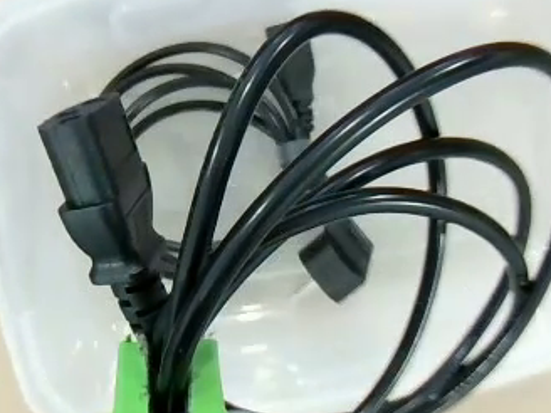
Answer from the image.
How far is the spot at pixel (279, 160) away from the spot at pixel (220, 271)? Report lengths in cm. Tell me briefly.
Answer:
Estimated: 20.5 centimeters.
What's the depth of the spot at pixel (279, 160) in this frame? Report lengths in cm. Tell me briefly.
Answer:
33.2 centimeters from the camera.
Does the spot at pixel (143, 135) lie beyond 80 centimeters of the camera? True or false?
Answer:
false
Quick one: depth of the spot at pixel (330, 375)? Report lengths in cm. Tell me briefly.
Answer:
Maybe 38.3 centimeters.
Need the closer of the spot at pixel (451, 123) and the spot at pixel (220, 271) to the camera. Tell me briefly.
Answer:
The closer one is the spot at pixel (220, 271).
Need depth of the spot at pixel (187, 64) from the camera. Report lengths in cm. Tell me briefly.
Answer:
The camera is 32.3 centimeters from the spot at pixel (187, 64).
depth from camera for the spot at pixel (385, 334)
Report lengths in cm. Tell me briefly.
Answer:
38.4 centimeters, roughly.
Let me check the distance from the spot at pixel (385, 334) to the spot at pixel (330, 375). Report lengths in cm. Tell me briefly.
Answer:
Close to 4.4 centimeters.
